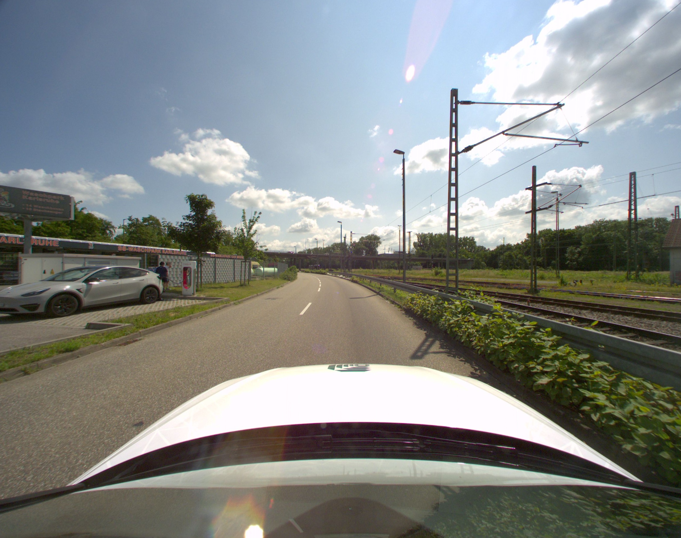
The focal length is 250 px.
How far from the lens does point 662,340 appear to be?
608 centimetres

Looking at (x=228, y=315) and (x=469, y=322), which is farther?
(x=228, y=315)

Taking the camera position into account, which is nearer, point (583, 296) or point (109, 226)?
point (583, 296)

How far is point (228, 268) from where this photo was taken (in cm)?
2211

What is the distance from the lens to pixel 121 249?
2887 centimetres

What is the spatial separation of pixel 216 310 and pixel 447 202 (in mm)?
9265

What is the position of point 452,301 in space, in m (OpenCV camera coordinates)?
(2.34, 0.73, 5.54)

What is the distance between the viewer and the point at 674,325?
7.81 m

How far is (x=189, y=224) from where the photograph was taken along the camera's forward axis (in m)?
14.2

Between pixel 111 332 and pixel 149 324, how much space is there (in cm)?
83

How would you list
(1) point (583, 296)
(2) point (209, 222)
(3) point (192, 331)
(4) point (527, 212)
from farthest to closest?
(4) point (527, 212)
(1) point (583, 296)
(2) point (209, 222)
(3) point (192, 331)

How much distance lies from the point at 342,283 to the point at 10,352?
21.1 metres

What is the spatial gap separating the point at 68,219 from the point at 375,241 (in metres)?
34.4

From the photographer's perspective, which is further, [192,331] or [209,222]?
[209,222]

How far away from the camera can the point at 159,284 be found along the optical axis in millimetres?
11451

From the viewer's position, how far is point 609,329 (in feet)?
23.9

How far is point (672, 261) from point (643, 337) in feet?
89.7

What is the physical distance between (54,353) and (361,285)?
18.6 meters

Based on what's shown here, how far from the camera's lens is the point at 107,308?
31.7 ft

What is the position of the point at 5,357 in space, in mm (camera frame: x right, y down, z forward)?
(-5576, 1450, 4178)

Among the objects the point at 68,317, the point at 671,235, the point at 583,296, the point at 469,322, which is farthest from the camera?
the point at 671,235

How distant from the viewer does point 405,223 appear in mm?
18865

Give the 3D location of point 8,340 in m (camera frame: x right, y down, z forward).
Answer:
(-7.35, 1.58, 5.56)
